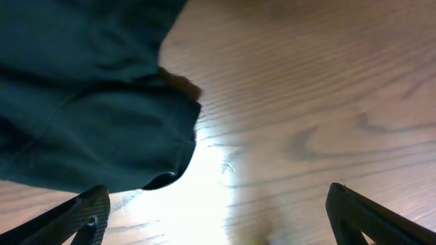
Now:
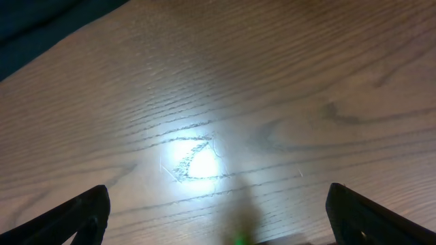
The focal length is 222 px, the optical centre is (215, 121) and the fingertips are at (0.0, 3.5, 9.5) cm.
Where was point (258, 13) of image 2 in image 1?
[309, 25]
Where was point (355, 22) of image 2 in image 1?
[392, 38]
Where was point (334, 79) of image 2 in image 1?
[368, 90]
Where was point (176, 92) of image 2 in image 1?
[220, 96]
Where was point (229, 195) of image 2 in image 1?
[258, 204]
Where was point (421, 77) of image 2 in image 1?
out of view
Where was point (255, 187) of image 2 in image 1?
[285, 195]
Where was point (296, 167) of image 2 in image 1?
[324, 174]
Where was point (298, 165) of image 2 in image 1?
[326, 173]
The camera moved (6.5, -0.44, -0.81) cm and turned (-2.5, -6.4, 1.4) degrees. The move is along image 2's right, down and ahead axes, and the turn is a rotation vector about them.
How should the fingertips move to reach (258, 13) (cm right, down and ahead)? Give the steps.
Same point in image 1: (309, 25)
Lens distortion: small
Corrected for the turn = (309, 25) rotated by (2.5, 6.4, -1.4) degrees = (339, 5)
Shift in x = 339 - 258 = 81 px
Pixels from centre = 339 - 215 = 124 px
Depth = (focal length * move right - pixels from centre * move ahead) / shift = (222 * 6.5 - 124 * (-0.81)) / 81 = (1443 - (-100.44)) / 81 = 1543.44 / 81 = 19.1 cm
Right of the camera = (x - centre x) * depth / focal length = (258 - 215) * 19.1 / 222 = 3.7 cm
Down from the camera = (y - centre y) * depth / focal length = (13 - 121) * 19.1 / 222 = -9.3 cm
From the fingertips = (right, down, depth) - fingertips = (3.7, -9.3, 19.1) - (0.0, 3.5, 9.5) = (3.7, -12.8, 9.6) cm
Would closing now pinch that exact spot? no
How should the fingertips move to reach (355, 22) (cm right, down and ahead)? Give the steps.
Same point in image 1: (392, 38)
Lens distortion: small
Corrected for the turn = (392, 38) rotated by (2.5, 6.4, -1.4) degrees = (438, 12)
Shift in x = 438 - 355 = 83 px
Pixels from centre = 438 - 215 = 223 px
Depth = (focal length * move right - pixels from centre * move ahead) / shift = (222 * 6.5 - 223 * (-0.81)) / 83 = (1443 - (-180.63)) / 83 = 1623.63 / 83 = 19.6 cm
Right of the camera ~ 12.6 cm
Down from the camera ~ -8.8 cm
From the fingertips = (right, down, depth) - fingertips = (12.6, -8.8, 19.6) - (0.0, 3.5, 9.5) = (12.6, -12.3, 10.1) cm
Would closing now pinch that exact spot? no
